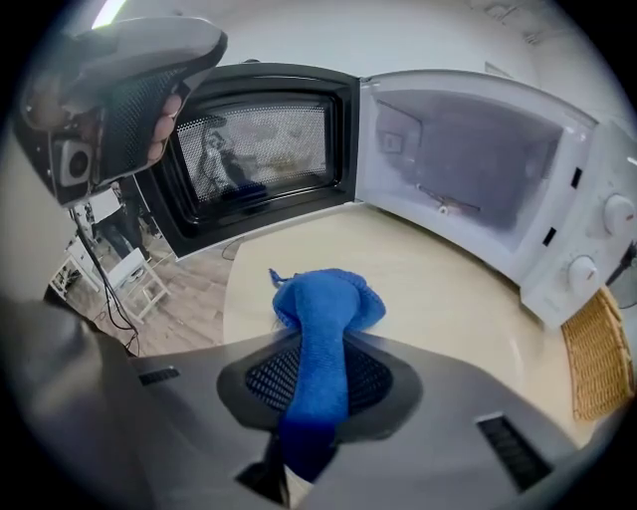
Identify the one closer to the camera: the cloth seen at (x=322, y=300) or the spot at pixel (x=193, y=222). the cloth seen at (x=322, y=300)
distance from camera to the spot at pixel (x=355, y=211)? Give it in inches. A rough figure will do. around 12 inches
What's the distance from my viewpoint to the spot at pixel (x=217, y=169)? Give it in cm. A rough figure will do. around 17 centimeters
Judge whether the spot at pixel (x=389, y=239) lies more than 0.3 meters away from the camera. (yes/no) no
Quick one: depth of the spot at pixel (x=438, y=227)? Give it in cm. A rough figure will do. around 21 centimeters
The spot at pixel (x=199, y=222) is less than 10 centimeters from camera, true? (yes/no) no
